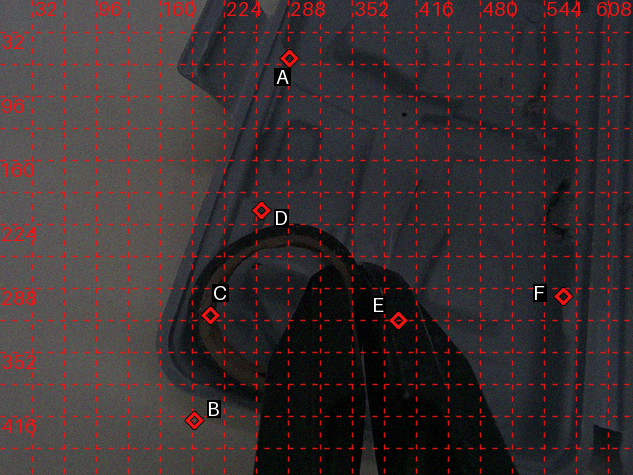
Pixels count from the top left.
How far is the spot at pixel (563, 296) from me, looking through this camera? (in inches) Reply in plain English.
4.8 inches, roughly.
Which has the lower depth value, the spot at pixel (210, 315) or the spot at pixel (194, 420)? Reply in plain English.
The spot at pixel (210, 315) is the nearer one.
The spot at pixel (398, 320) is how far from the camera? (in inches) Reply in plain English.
Looks like 2.7 inches.
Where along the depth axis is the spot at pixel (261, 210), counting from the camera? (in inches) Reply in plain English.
Somewhere near 4.8 inches.
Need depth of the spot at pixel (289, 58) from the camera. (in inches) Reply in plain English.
Roughly 5.4 inches from the viewpoint.
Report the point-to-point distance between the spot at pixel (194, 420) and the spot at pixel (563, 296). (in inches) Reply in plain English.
Approximately 4.7 inches.
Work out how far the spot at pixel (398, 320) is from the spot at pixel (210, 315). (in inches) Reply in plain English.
Estimated: 1.8 inches.
